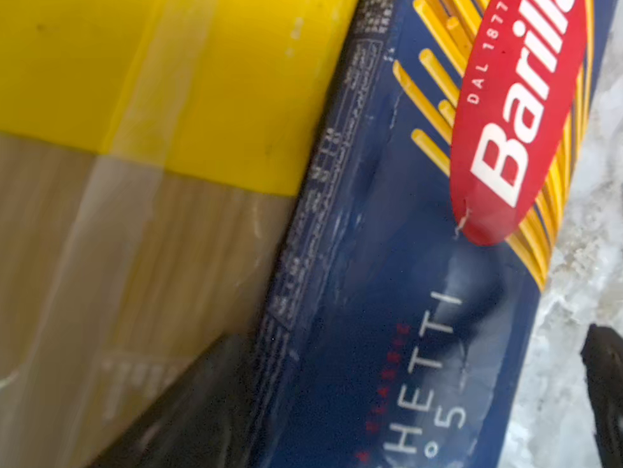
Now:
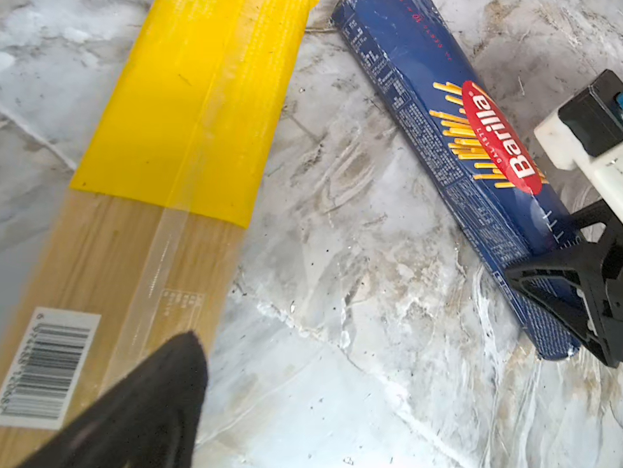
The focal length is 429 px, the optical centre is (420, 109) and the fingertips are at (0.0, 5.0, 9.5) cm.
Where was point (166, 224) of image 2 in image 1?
[106, 199]
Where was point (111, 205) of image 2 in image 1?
out of view
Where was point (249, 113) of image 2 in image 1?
out of view
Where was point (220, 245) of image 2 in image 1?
[234, 242]
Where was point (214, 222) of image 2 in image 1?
[225, 191]
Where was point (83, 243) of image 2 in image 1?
out of view
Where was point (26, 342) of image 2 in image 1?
out of view
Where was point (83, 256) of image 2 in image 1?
out of view
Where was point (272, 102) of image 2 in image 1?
out of view
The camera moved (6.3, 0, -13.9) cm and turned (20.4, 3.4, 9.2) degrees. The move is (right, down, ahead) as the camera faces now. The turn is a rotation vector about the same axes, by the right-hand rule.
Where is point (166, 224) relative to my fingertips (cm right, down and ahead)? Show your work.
In image 1: (106, 199)
Lens distortion: small
Corrected for the turn = (106, 199) rotated by (-20.4, -3.4, -9.2) degrees = (37, 458)
Parallax in y = 458 - 224 = 234 px
Pixels from centre = 458 - 109 = 349 px
Depth = (focal length · move down - pixels from centre · move ahead) / parallax = (429 · 0 - 349 · (-13.9)) / 234 = (0 - (-4851.1)) / 234 = 4851.1 / 234 = 20.7 cm
Right of the camera ≈ -12.3 cm
Down from the camera ≈ 5.2 cm
From the fingertips = (right, down, depth) - fingertips = (-12.3, 5.2, 20.7) - (0.0, 5.0, 9.5) = (-12.3, 0.2, 11.2) cm
Between the fingers? no
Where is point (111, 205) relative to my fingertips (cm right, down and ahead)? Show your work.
In image 1: out of view, so can't triangulate
Estimated depth ≈ 19.7 cm
Right of the camera ≈ -14.2 cm
Down from the camera ≈ 4.1 cm
From the fingertips = (right, down, depth) - fingertips = (-14.2, 4.1, 19.7) - (0.0, 5.0, 9.5) = (-14.2, -0.9, 10.2) cm
Between the fingers? no
